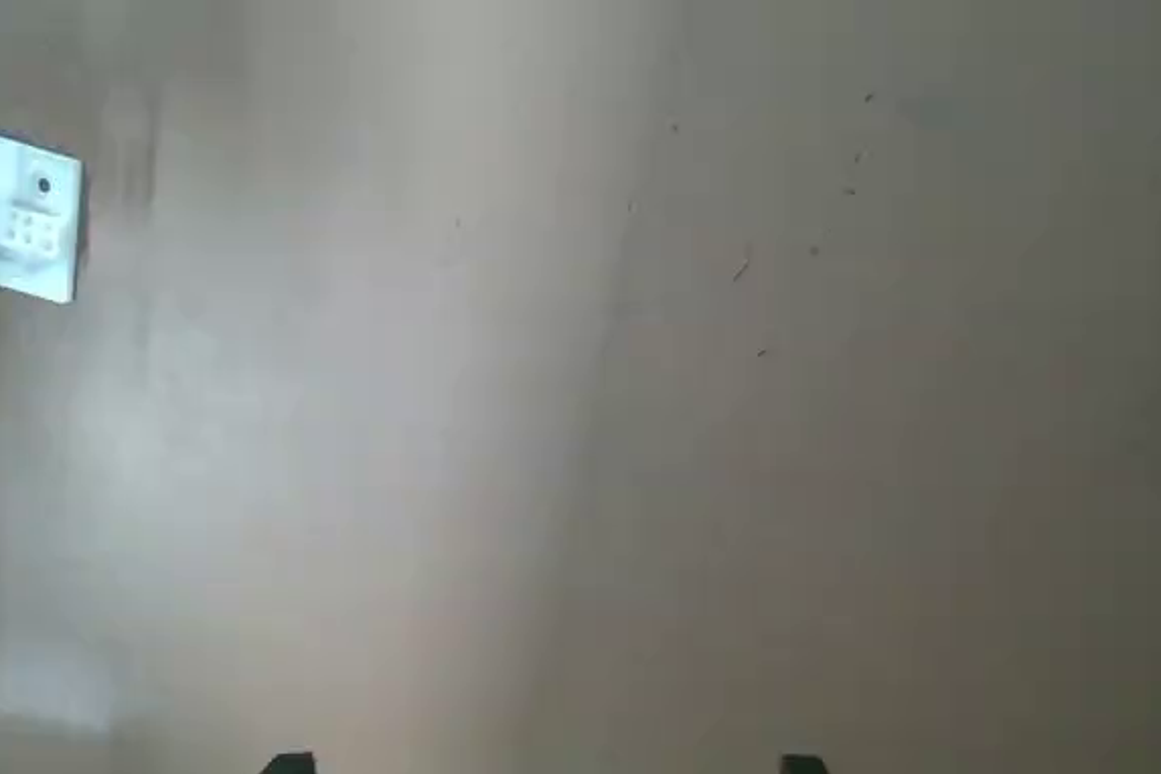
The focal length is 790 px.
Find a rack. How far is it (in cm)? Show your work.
Position in the image: (11, 231)
Edge pixels: (4, 287), (18, 140)
Size in pixels = √((18 − 4)² + (287 − 140)²) = 148 px
True size ≈ 10.0 cm
Distance = focal length × true size ÷ size in pixels = 790 × 10.0 ÷ 148 = 53.4 cm
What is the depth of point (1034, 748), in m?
0.616
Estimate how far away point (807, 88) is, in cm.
49.1
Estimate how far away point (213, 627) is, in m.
0.628
